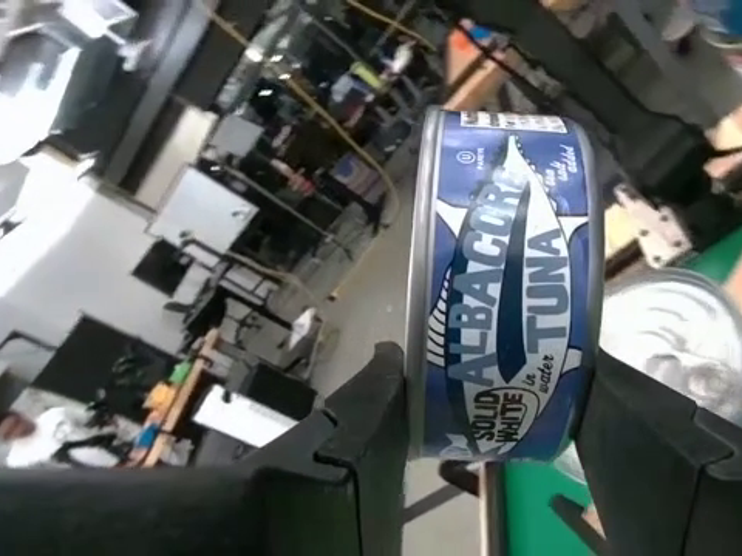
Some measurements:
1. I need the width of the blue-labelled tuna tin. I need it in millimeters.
33
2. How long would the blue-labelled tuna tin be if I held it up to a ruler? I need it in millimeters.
69
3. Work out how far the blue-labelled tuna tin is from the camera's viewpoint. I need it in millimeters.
85
